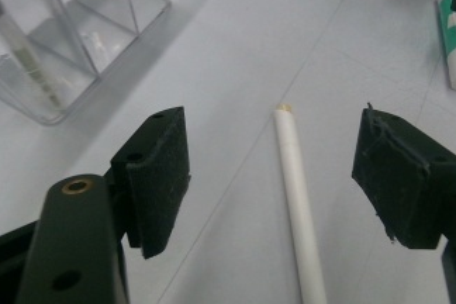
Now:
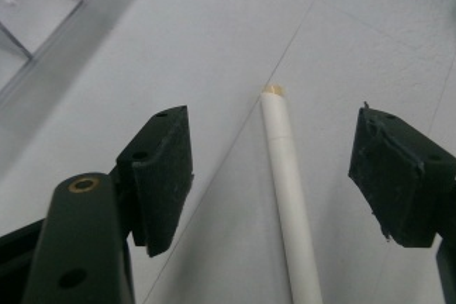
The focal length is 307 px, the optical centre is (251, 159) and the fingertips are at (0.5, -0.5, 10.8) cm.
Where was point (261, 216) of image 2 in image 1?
[272, 217]
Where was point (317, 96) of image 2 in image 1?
[319, 115]
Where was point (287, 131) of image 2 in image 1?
[295, 139]
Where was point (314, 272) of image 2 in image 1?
[319, 268]
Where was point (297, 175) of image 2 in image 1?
[304, 177]
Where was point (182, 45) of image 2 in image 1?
[212, 72]
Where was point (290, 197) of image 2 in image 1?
[298, 196]
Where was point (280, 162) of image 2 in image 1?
[289, 164]
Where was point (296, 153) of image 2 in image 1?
[302, 159]
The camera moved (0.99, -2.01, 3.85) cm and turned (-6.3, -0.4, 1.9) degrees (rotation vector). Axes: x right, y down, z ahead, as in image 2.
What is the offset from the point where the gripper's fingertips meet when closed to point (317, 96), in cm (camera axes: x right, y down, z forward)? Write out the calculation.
Match in image 1: (319, 115)
Lens distortion: small
Without the rotation = (319, 115) rotated by (6.3, 0.4, -1.9) degrees = (321, 77)
Shift in y = 77 - 96 = -19 px
Pixels from centre = 77 - 159 = -82 px
Depth = (focal length * move down - pixels from centre * move ahead) / shift = (307 * (-2.01) - (-82) * 3.85) / (-19) = (-617.07 - (-315.7)) / (-19) = -301.37 / (-19) = 15.9 cm
Right of the camera = (x - centre x) * depth / focal length = (317 - 251) * 15.9 / 307 = 3.4 cm
Down from the camera = (y - centre y) * depth / focal length = (96 - 159) * 15.9 / 307 = -3.3 cm
Offset = (right, down, depth) - fingertips = (3.4, -3.3, 15.9) - (0.5, -0.5, 10.8) = (2.9, -2.8, 5.1) cm
Between the fingers? no
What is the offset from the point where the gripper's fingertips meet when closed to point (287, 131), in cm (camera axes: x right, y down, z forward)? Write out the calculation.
Match in image 1: (295, 139)
Lens distortion: small
Without the rotation = (295, 139) rotated by (6.3, 0.4, -1.9) degrees = (297, 103)
Shift in y = 103 - 131 = -28 px
Pixels from centre = 103 - 159 = -56 px
Depth = (focal length * move down - pixels from centre * move ahead) / shift = (307 * (-2.01) - (-56) * 3.85) / (-28) = (-617.07 - (-215.6)) / (-28) = -401.47 / (-28) = 14.3 cm
Right of the camera = (x - centre x) * depth / focal length = (287 - 251) * 14.3 / 307 = 1.7 cm
Down from the camera = (y - centre y) * depth / focal length = (131 - 159) * 14.3 / 307 = -1.3 cm
Offset = (right, down, depth) - fingertips = (1.7, -1.3, 14.3) - (0.5, -0.5, 10.8) = (1.2, -0.8, 3.5) cm
Between the fingers? no
